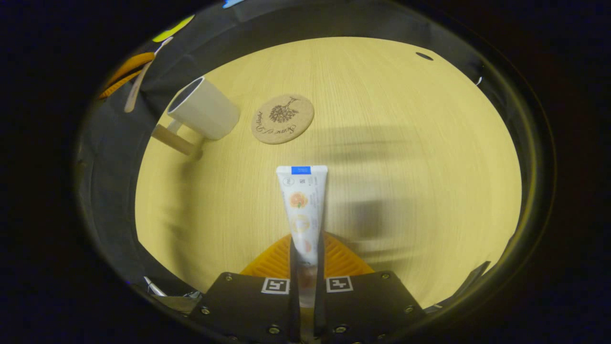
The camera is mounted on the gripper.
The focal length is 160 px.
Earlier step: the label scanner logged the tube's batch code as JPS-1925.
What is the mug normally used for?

It is used for holding drinks.

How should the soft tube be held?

Grip it gently so its contents aren't squeezed out.

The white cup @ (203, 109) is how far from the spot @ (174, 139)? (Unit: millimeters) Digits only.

65

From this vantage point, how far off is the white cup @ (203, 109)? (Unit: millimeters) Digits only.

147

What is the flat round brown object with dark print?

A round coaster.

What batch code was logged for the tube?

The logged batch code was JPS-1925.

